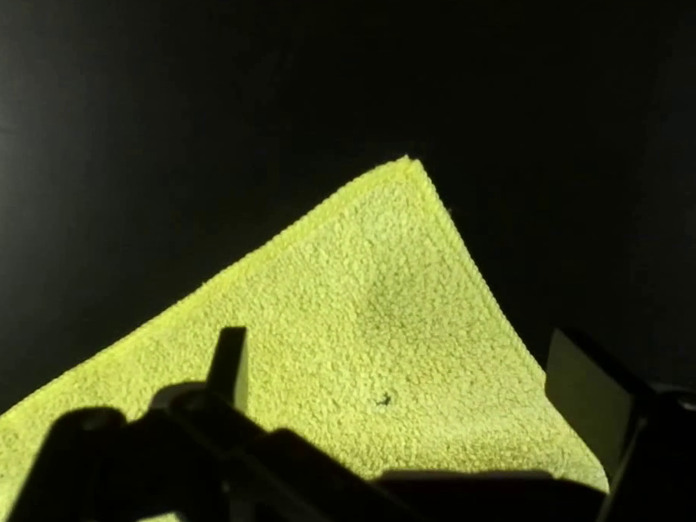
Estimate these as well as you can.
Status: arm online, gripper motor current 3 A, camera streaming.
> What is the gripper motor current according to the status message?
The gripper motor current is 3 A.
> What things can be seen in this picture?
A yellow cloth, a dark surface and a black gripper
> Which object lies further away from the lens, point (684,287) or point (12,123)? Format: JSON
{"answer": "point (684,287)"}
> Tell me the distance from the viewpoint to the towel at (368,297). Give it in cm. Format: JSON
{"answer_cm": 22.1}
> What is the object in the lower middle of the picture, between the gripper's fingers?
A yellow cloth
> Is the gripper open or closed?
Open
